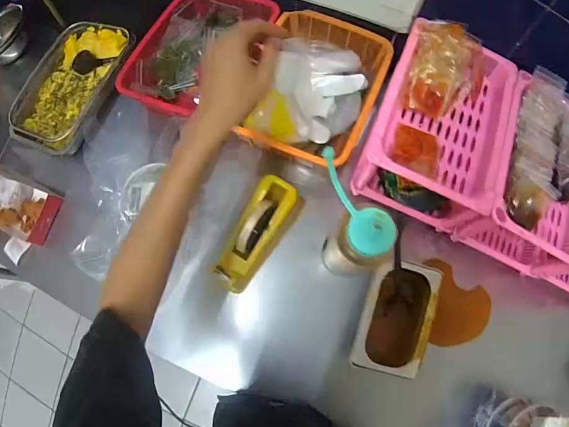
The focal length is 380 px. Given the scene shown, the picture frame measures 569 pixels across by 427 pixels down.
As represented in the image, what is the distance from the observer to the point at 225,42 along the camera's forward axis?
1.196 feet

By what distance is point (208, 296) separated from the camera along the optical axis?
2.126 feet

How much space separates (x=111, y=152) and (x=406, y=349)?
666 millimetres

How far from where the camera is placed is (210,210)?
0.67 meters

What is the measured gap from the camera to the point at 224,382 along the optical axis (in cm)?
62.9

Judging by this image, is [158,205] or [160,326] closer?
[158,205]

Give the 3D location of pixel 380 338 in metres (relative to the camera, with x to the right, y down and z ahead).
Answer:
(0.164, 0.212, 0.611)

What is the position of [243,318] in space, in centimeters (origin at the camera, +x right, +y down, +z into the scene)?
(-7.1, 18.0, 64.3)

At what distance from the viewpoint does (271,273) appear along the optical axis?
65.0 centimetres

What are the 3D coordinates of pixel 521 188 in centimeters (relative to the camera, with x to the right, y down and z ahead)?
(35.9, -4.6, 50.1)

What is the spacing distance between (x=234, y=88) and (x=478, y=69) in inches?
17.22

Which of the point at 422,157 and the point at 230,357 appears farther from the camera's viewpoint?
the point at 230,357

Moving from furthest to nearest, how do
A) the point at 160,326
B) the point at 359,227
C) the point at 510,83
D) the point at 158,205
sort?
the point at 160,326 → the point at 510,83 → the point at 359,227 → the point at 158,205

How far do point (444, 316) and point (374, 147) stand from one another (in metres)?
0.35

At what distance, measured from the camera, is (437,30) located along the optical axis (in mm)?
548

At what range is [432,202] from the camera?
2.199 ft

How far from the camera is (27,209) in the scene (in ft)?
2.13

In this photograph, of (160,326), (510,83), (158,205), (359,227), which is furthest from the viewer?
(160,326)

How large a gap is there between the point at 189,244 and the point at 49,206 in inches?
11.97

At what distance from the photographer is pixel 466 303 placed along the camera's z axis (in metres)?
0.63

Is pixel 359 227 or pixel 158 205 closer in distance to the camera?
pixel 158 205

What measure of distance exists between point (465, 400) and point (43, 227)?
896 mm

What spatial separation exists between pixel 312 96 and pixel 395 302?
1.228ft
